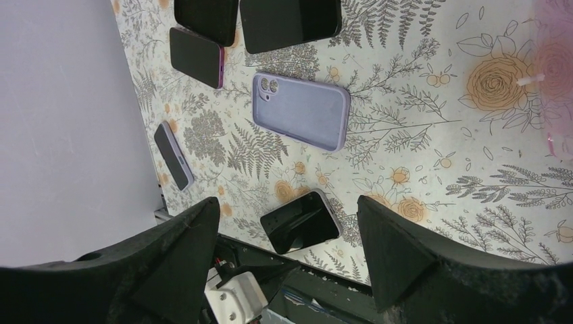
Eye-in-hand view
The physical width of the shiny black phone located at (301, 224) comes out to 6.9 centimetres.
